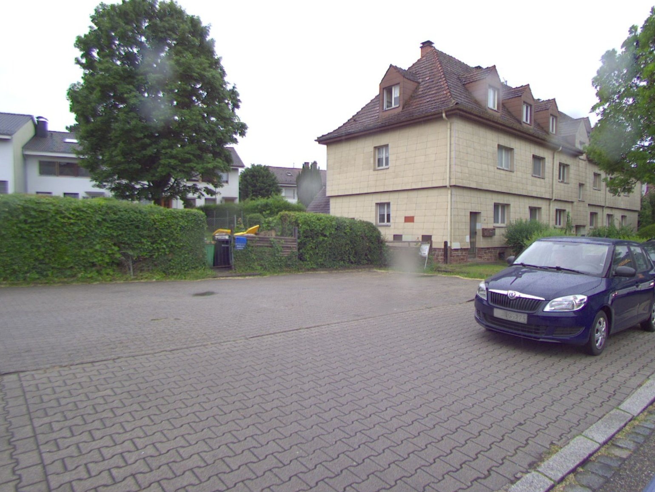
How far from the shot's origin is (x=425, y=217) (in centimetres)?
1833

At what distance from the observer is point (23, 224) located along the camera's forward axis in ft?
34.1

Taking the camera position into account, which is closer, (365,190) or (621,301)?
(621,301)

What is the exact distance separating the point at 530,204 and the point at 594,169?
9610 millimetres

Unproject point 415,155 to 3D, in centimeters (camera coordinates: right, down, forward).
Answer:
(391, -383, 1845)

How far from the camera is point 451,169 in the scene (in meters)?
17.1

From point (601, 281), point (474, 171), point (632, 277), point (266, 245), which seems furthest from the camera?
point (474, 171)

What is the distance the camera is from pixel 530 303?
517 centimetres

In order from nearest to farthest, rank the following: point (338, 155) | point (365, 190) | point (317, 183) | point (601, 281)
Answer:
1. point (601, 281)
2. point (365, 190)
3. point (338, 155)
4. point (317, 183)

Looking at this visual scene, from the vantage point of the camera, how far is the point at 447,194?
57.3 feet

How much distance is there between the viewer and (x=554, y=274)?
5.45 metres

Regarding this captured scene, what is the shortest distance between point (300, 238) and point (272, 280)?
3743 mm

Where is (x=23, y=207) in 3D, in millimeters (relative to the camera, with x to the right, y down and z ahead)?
(-7253, -881, 10479)

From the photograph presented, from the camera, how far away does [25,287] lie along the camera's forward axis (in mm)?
9859

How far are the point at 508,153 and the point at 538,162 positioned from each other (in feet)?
11.3

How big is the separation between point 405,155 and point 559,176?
1096 cm

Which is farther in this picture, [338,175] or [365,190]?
[338,175]

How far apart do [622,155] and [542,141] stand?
9380 millimetres

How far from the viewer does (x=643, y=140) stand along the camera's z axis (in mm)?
12672

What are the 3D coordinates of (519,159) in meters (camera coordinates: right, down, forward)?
(9.53, -4.11, 20.44)

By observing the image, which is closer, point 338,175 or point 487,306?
point 487,306

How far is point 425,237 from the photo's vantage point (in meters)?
18.4

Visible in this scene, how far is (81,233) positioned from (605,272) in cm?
1154
